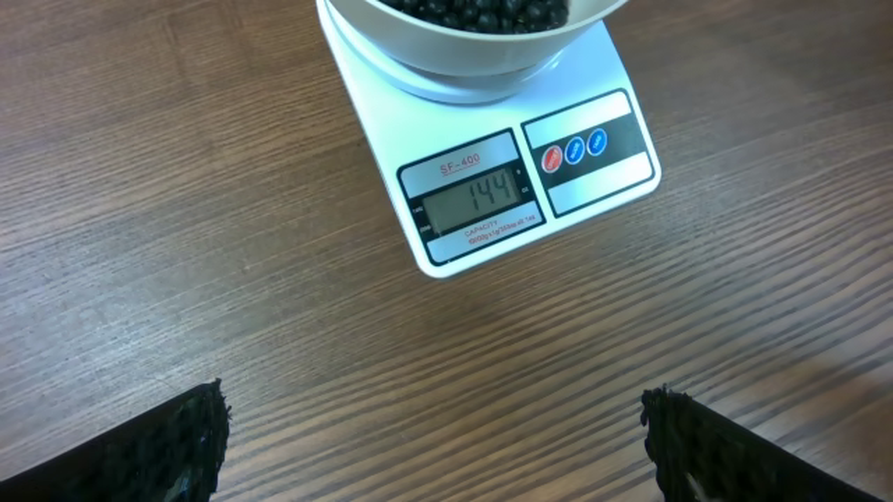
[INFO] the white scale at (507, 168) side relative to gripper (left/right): right
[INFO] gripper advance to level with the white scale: 16.8cm
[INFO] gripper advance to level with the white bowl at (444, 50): 11.9cm
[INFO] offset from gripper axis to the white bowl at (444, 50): left: 0.1cm; up: 6.5cm
